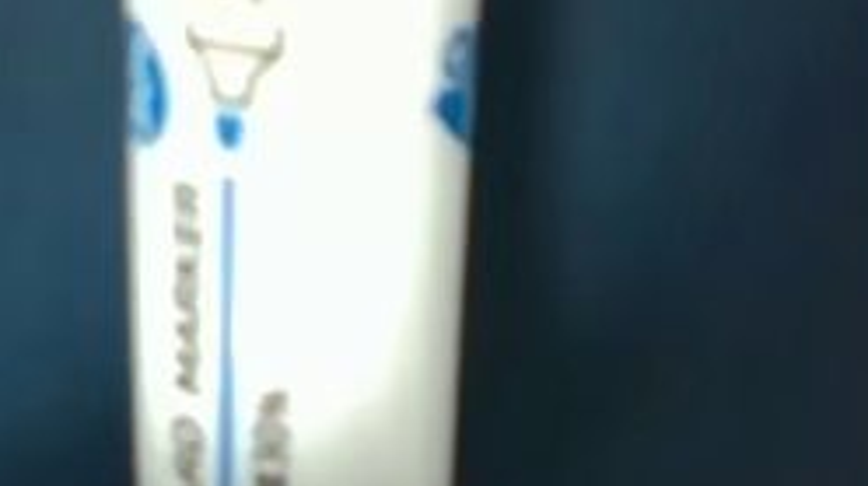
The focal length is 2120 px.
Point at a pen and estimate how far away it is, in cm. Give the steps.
Pixel: (295, 222)
Edge pixels: (131, 283), (463, 283)
Span in the image = 463 − 131 = 332 px
Physical span ≈ 1.6 cm
Distance from the camera = focal length × physical span ÷ span in the image = 2120 × 1.6 ÷ 332 = 10.2 cm
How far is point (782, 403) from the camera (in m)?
0.13
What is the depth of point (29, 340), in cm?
12.8
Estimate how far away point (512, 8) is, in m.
0.12
